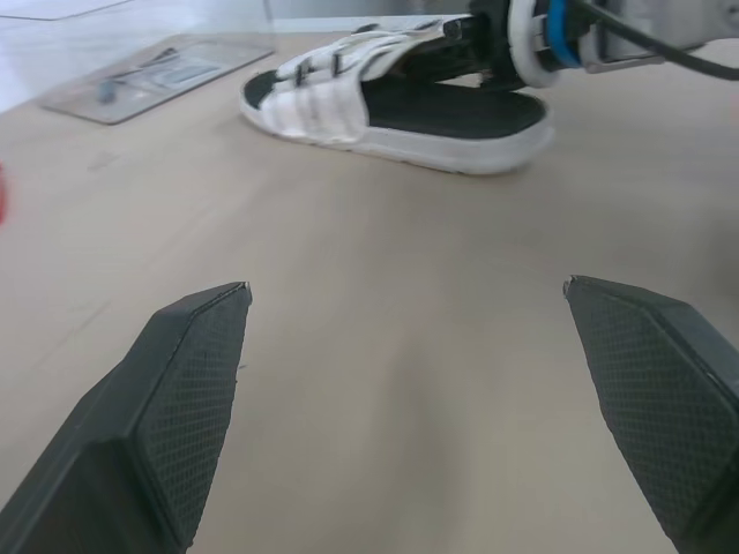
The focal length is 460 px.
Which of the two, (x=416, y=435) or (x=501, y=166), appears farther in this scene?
(x=501, y=166)

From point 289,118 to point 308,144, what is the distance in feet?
0.09

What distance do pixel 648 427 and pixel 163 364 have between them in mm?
75

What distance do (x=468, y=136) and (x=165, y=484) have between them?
0.27 m

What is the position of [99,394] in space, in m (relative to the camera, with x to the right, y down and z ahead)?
(-0.037, 0.016, 0.060)

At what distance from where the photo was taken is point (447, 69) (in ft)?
1.04

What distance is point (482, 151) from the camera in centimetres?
28.5

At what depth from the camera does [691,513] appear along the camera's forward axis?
0.06 meters

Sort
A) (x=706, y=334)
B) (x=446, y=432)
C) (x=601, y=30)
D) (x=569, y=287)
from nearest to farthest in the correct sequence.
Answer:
(x=706, y=334), (x=569, y=287), (x=446, y=432), (x=601, y=30)

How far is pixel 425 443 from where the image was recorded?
0.16 meters

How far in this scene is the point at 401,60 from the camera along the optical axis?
323mm

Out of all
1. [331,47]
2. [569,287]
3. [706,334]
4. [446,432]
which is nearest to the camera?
[706,334]

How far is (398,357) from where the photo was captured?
19.5cm

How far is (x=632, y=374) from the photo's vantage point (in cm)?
7.7

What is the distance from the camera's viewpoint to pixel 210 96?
49.5cm

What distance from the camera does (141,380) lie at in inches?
2.41

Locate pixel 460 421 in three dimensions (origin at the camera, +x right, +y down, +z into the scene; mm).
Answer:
(31, 55, 168)

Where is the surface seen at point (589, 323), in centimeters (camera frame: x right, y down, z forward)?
(4.4, 1.0, 9.3)

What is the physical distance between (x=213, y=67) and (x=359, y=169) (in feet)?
1.07

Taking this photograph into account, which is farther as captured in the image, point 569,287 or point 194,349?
point 569,287

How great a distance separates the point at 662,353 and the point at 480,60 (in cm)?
27.5

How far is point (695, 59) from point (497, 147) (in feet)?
0.34

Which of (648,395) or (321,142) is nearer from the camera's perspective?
(648,395)
